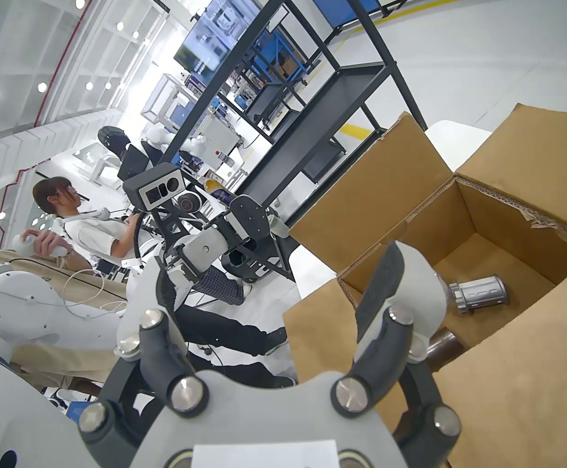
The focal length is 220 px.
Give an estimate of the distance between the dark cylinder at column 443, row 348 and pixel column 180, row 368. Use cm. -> 38.9 cm
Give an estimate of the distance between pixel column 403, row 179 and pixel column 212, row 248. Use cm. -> 28.0 cm
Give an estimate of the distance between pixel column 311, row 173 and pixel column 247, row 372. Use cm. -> 168.2 cm
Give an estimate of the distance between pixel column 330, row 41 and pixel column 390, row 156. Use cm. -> 445.2 cm
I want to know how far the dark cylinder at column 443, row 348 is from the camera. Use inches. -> 12.5 in
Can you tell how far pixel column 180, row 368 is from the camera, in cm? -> 6.4 cm
